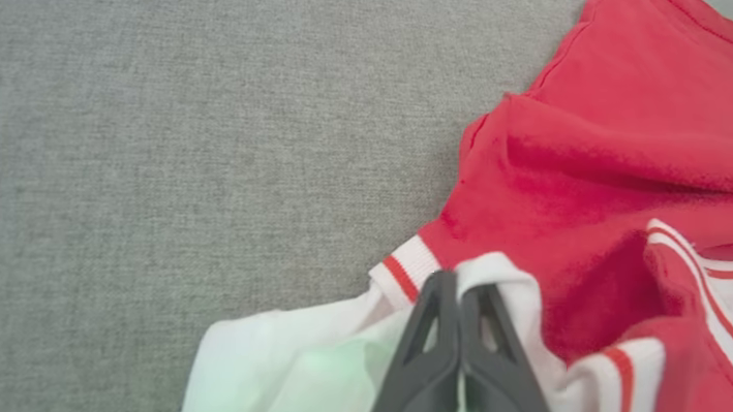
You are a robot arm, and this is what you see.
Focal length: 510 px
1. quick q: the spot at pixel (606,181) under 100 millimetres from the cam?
no
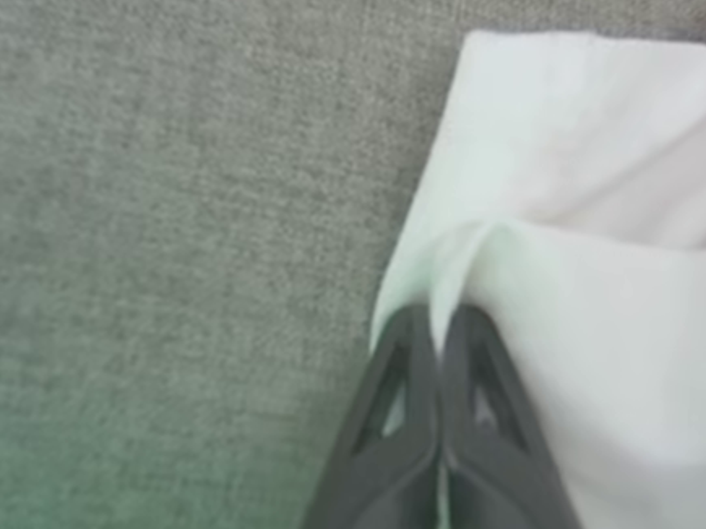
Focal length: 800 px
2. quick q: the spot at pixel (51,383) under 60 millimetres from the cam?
no
